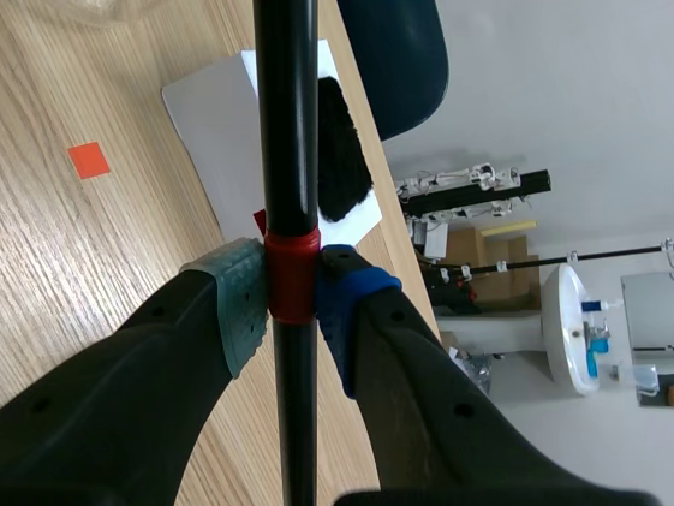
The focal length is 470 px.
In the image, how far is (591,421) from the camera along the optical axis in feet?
7.23

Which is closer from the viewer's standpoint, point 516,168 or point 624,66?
point 624,66

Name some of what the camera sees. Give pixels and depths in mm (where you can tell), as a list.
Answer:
- rod [286, 201]: 109 mm
- red band [290, 275]

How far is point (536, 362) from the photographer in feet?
7.88

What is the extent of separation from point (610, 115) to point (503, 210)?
562 millimetres

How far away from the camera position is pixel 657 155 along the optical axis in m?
1.81

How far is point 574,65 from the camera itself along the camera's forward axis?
1507mm

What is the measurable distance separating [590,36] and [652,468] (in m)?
1.84

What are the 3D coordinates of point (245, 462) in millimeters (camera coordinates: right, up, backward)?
(-69, -159, -356)

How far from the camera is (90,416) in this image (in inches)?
2.42

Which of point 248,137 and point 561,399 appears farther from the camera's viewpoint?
point 561,399

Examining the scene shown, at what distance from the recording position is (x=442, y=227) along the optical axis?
2.28 meters

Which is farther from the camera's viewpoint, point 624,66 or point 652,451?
point 652,451

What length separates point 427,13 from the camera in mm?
637

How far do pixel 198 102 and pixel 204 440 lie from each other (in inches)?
9.12

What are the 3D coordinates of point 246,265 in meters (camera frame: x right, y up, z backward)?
(-0.021, -0.003, -0.111)

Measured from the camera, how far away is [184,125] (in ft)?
1.08

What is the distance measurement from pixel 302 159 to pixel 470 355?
8.417 feet
